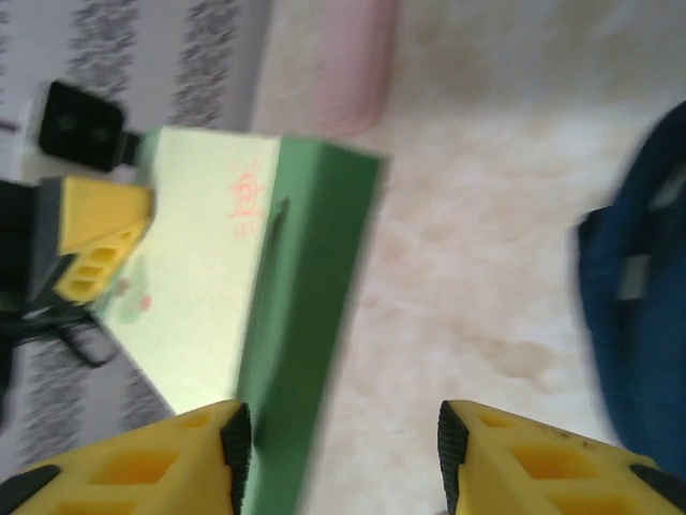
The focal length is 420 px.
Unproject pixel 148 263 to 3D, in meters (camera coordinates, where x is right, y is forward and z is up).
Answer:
(-0.077, 0.167, -0.001)

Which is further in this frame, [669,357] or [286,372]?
[669,357]

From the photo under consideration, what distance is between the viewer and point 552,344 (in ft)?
0.81

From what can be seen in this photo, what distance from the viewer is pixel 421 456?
1.040 ft

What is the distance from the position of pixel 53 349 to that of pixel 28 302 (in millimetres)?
505

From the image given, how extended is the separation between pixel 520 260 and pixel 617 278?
0.305ft

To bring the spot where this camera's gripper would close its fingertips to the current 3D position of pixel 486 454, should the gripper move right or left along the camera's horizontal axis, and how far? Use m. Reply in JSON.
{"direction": "right", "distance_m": 0.022}

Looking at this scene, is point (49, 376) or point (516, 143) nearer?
point (516, 143)

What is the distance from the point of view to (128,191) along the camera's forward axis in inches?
6.92

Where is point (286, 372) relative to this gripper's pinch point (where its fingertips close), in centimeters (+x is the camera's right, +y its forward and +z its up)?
(-1.4, 0.3, 1.0)

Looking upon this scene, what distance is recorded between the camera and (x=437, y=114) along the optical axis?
1.098 feet

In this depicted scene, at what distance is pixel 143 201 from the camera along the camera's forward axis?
0.17 metres

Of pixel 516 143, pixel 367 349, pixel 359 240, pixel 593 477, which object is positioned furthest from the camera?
pixel 367 349

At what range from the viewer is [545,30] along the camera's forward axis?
0.874ft

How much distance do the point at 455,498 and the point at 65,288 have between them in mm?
178

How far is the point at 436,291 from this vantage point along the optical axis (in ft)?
1.05

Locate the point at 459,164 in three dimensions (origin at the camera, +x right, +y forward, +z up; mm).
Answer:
(86, 314, 72)

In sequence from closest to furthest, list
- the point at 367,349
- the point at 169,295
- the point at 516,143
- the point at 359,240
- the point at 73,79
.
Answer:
the point at 359,240, the point at 169,295, the point at 516,143, the point at 367,349, the point at 73,79

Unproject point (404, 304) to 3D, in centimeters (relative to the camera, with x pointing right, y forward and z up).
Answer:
(5.0, 34.7, -3.4)

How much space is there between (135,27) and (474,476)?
2.249ft

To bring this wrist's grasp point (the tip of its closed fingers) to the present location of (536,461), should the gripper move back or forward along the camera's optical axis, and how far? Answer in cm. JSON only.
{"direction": "back", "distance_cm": 2.2}

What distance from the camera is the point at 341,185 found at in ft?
0.30

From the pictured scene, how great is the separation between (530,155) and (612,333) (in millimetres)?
136

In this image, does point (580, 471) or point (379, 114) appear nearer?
point (580, 471)

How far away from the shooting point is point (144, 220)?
0.568 feet

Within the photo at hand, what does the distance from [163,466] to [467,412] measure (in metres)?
0.06

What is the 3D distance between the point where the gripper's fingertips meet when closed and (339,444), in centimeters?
33.5
